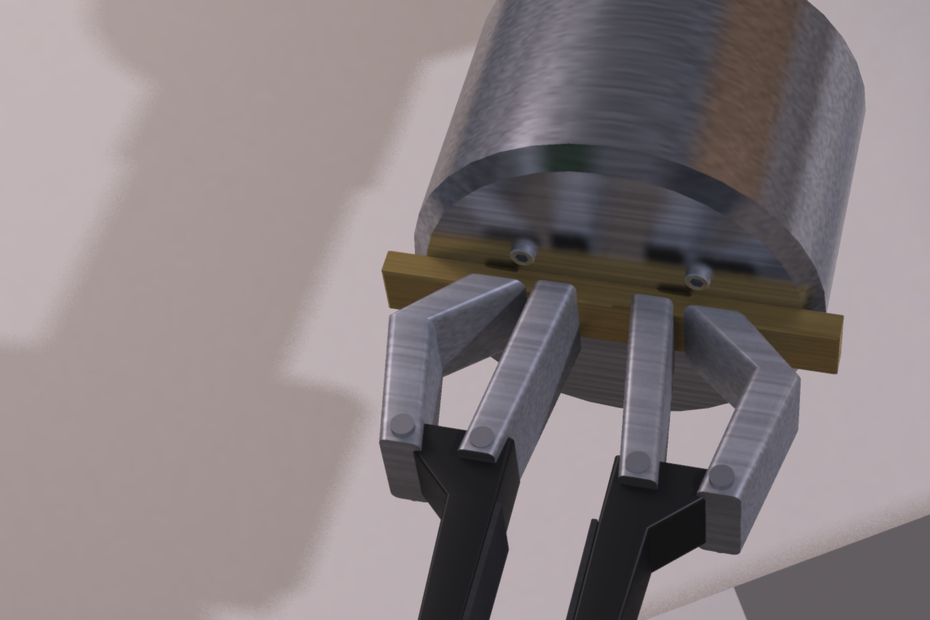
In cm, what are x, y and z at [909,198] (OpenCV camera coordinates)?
(12.7, -3.2, 60.4)

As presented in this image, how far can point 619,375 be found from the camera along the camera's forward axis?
0.432 meters

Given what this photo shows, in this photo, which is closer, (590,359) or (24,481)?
(590,359)

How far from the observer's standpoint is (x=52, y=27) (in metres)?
0.748

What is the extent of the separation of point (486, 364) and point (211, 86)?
16.2 cm

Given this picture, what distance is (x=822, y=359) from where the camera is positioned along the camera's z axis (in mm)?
400

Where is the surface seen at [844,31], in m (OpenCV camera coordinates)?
(0.116, -0.085, 0.648)

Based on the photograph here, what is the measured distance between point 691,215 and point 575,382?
0.065 meters

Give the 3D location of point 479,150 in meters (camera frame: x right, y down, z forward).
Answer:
(0.003, -0.030, 0.396)

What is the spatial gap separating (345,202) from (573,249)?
0.874 feet

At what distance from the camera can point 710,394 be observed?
43.0 cm

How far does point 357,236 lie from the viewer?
0.652 meters

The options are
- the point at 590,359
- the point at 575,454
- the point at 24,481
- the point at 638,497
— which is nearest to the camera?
the point at 638,497

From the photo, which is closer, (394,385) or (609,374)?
(394,385)

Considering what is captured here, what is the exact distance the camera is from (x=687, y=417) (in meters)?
0.581

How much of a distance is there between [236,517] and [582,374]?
0.194 m

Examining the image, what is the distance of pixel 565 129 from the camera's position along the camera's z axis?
386mm

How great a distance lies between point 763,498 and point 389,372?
0.073 metres

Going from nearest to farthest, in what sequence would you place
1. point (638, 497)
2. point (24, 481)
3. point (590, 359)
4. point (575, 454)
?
point (638, 497) → point (590, 359) → point (575, 454) → point (24, 481)

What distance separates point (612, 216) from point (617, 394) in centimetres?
5.8

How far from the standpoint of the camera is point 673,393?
432mm

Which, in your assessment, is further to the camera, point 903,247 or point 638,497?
point 903,247

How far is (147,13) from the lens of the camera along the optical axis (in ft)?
2.424
